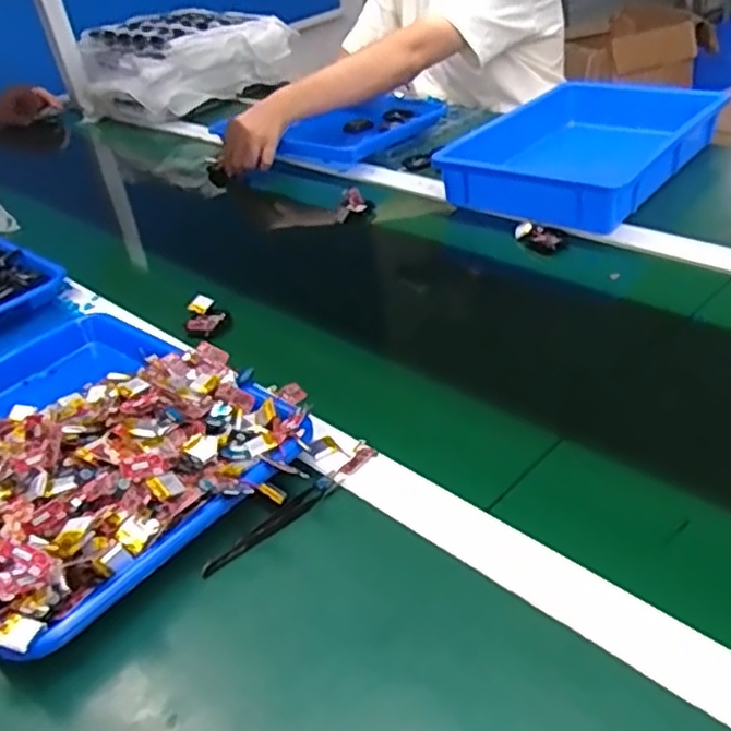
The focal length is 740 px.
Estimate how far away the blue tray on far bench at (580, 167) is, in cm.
94.0
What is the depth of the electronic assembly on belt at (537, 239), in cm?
81.8
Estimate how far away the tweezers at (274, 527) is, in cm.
50.9
